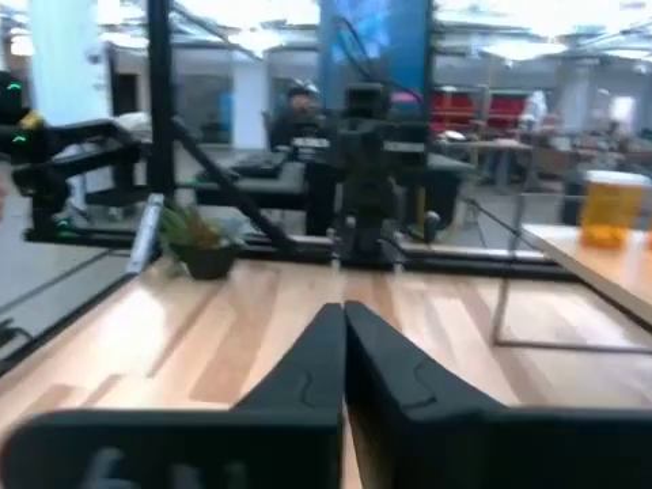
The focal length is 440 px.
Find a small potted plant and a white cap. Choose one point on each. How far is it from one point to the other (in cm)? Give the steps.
Small potted plant: pixel (201, 242), depth ≈ 65.1 cm
White cap: pixel (644, 181), depth ≈ 41.5 cm
Offset across the image ≈ 47.7 cm
Depth offset = 65.1 - 41.5 = 23.6 cm
Distance = √(offset across the image² + depth offset²) = √(47.7² + 23.6²) = 53.2 cm
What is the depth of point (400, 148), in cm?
57.0
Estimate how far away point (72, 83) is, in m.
2.440
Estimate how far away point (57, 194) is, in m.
0.811
